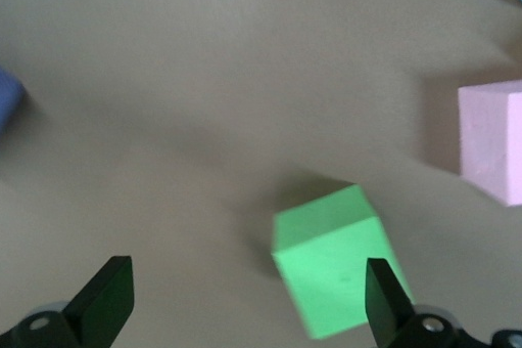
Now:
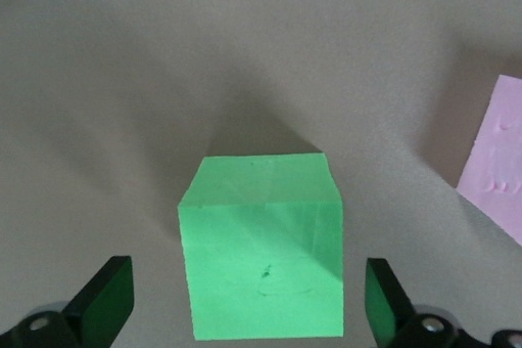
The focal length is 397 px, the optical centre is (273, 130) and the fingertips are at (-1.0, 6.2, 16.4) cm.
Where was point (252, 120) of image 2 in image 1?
[300, 179]
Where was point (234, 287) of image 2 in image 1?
[328, 296]
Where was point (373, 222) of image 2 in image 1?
[409, 221]
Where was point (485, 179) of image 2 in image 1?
[475, 164]
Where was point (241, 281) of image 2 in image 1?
[331, 291]
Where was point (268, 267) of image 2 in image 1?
[345, 274]
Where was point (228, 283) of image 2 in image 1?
[323, 294]
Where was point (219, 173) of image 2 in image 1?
[290, 223]
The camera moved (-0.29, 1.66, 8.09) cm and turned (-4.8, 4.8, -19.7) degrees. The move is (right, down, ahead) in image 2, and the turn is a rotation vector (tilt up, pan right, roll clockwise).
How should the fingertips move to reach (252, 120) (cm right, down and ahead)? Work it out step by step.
Same point in image 1: (300, 179)
Lens distortion: small
Corrected for the turn = (300, 179) rotated by (4.8, -4.8, 19.7) degrees = (255, 147)
Parallax in y = 147 - 120 = 27 px
Pixels from centre = 147 - 130 = 17 px
Depth = (focal length * move down - pixels from centre * move ahead) / parallax = (397 * 1.66 - 17 * 8.09) / 27 = (659.02 - 137.53) / 27 = 521.49 / 27 = 19.3 cm
Right of the camera = (x - centre x) * depth / focal length = (252 - 273) * 19.3 / 397 = -1.0 cm
Down from the camera = (y - centre y) * depth / focal length = (120 - 130) * 19.3 / 397 = -0.5 cm
Offset = (right, down, depth) - fingertips = (-1.0, -0.5, 19.3) - (-1.0, 6.2, 16.4) = (0.0, -6.7, 2.9) cm
Between the fingers? no
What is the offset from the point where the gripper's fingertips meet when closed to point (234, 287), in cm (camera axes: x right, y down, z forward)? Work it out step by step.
Same point in image 1: (328, 296)
Lens distortion: small
Corrected for the turn = (328, 296) rotated by (4.8, -4.8, 19.7) degrees = (242, 261)
Parallax in y = 261 - 287 = -26 px
Pixels from centre = 261 - 130 = 131 px
Depth = (focal length * move down - pixels from centre * move ahead) / parallax = (397 * 1.66 - 131 * 8.09) / (-26) = (659.02 - 1059.79) / (-26) = -400.77 / (-26) = 15.4 cm
Right of the camera = (x - centre x) * depth / focal length = (234 - 273) * 15.4 / 397 = -1.5 cm
Down from the camera = (y - centre y) * depth / focal length = (287 - 130) * 15.4 / 397 = 6.1 cm
Offset = (right, down, depth) - fingertips = (-1.5, 6.1, 15.4) - (-1.0, 6.2, 16.4) = (-0.5, -0.1, -1.0) cm
Between the fingers? yes
